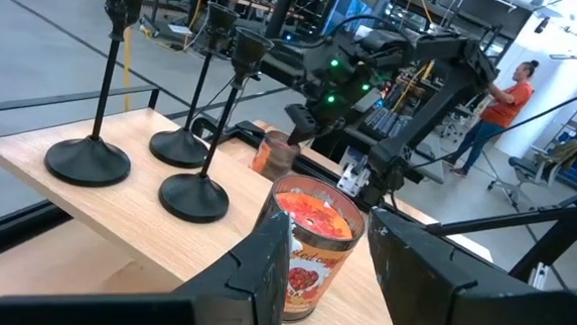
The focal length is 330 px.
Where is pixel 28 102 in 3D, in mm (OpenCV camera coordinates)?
(-241, -55, 305)

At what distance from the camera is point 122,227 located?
0.265m

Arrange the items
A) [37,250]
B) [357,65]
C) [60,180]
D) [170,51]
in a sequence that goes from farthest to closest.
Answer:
1. [170,51]
2. [357,65]
3. [37,250]
4. [60,180]

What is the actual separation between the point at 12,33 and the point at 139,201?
348.1 centimetres

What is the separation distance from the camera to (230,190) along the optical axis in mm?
372

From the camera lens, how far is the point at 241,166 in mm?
428

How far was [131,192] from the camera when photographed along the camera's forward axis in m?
0.303

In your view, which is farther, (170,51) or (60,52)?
(170,51)

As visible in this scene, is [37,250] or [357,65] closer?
[37,250]

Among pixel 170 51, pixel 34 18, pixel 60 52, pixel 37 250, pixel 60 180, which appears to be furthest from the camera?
pixel 170 51

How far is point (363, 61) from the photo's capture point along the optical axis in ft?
1.800

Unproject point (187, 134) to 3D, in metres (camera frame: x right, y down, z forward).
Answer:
(-0.116, -0.032, 0.379)

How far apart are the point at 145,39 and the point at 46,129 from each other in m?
4.166

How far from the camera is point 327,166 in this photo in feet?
2.964

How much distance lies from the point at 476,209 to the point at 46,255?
3.804m

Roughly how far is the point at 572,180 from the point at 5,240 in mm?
5599

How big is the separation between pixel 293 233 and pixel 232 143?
24.02 inches

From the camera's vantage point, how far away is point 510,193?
162.53 inches

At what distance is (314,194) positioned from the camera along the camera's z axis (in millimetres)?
278

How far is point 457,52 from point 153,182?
57.9 centimetres

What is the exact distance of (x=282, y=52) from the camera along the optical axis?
1.139 meters

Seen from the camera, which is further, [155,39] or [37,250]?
[155,39]

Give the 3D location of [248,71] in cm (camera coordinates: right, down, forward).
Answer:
(-3.2, -7.3, 26.3)
